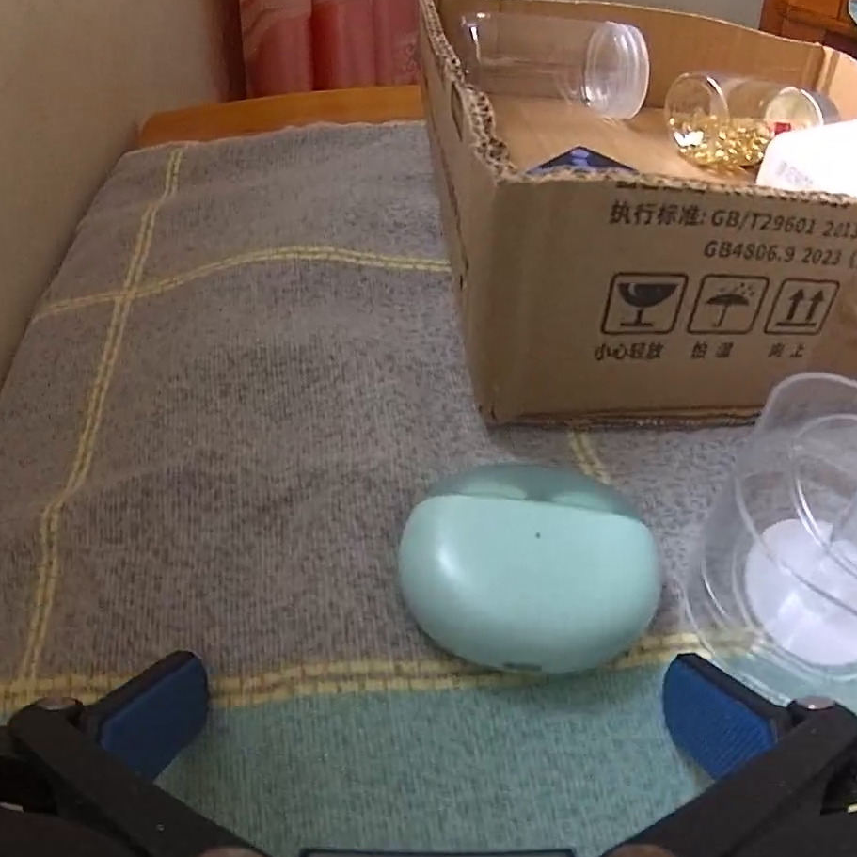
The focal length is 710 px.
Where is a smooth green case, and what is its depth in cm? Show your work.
Pixel: (527, 582)
Edges: (397, 569), (659, 569)
Apparent size = 659 - 397 = 262 px
Physical size ≈ 5.8 cm
Depth = focal length · physical size / apparent size = 710 · 5.8 / 262 = 15.7 cm
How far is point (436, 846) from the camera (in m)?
0.13
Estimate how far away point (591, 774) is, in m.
0.14
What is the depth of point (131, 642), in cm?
15.4
